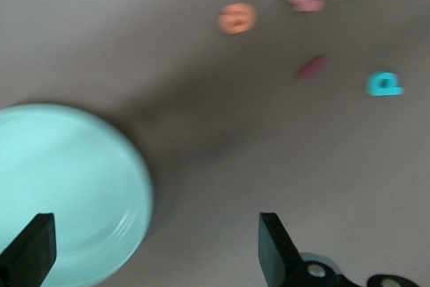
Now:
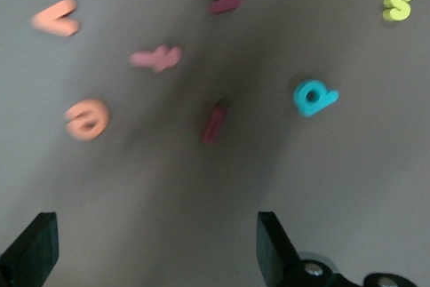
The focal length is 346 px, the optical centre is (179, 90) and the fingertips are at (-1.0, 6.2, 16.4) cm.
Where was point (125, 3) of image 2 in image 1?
out of view
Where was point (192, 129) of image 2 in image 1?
[294, 63]
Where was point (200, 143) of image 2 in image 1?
[294, 76]
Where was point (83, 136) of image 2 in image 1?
[225, 29]
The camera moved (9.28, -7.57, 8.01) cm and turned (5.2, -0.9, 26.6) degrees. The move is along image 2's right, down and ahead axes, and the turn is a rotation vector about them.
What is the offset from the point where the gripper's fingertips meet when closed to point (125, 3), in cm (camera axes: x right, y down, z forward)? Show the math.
Match in image 1: out of view, so can't triangulate
Depth by eye: about 23.9 cm
Right of the camera = (x - centre x) * depth / focal length = (125 - 179) * 23.9 / 346 = -3.7 cm
Down from the camera = (y - centre y) * depth / focal length = (3 - 90) * 23.9 / 346 = -6.0 cm
From the fingertips = (right, down, depth) - fingertips = (-3.7, -6.0, 23.9) - (-1.0, 6.2, 16.4) = (-2.7, -12.2, 7.5) cm
Between the fingers? no
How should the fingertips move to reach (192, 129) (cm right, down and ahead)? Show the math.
Match in image 1: (294, 63)
Lens distortion: small
Corrected for the turn = (294, 63) rotated by (-5.2, 0.9, -26.6) degrees = (282, 44)
Parallax in x = 282 - 192 = 90 px
Pixels from centre = 282 - 179 = 103 px
Depth = (focal length * move right - pixels from centre * move ahead) / parallax = (346 * 9.28 - 103 * 8.01) / 90 = (3210.88 - 825.03) / 90 = 2385.85 / 90 = 26.5 cm
Right of the camera = (x - centre x) * depth / focal length = (192 - 179) * 26.5 / 346 = 1.0 cm
Down from the camera = (y - centre y) * depth / focal length = (129 - 90) * 26.5 / 346 = 3.0 cm
From the fingertips = (right, down, depth) - fingertips = (1.0, 3.0, 26.5) - (-1.0, 6.2, 16.4) = (2.0, -3.2, 10.1) cm
Between the fingers? no
